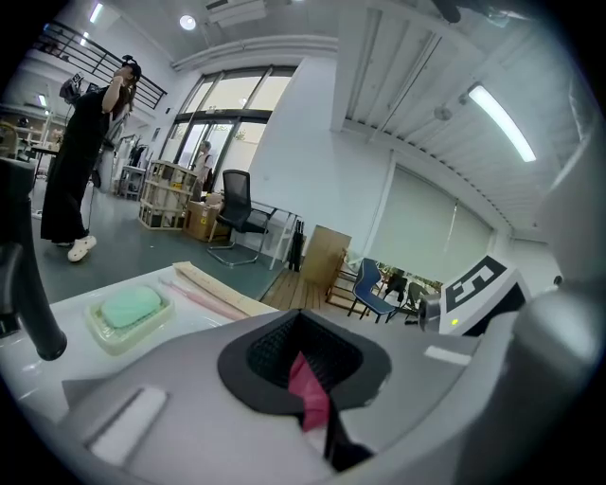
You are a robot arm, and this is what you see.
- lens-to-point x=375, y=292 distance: 191 centimeters
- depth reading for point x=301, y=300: 156 centimeters
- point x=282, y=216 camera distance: 224 centimeters
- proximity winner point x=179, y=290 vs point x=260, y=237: point x=179, y=290
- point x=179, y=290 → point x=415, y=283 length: 265 centimeters
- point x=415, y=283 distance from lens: 179 centimeters
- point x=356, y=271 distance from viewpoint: 165 centimeters
